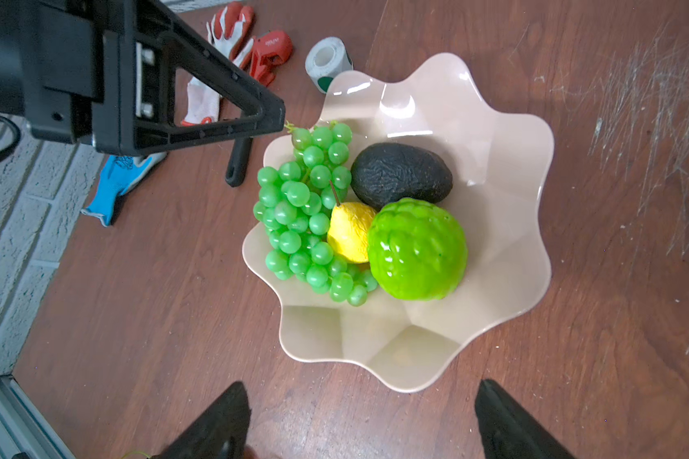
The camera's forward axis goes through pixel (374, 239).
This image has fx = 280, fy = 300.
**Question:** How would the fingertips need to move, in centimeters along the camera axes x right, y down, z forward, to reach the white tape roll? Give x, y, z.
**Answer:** (-4.1, -25.1, 23.8)

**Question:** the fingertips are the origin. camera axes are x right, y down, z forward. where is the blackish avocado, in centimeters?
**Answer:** (2.8, -10.3, 13.0)

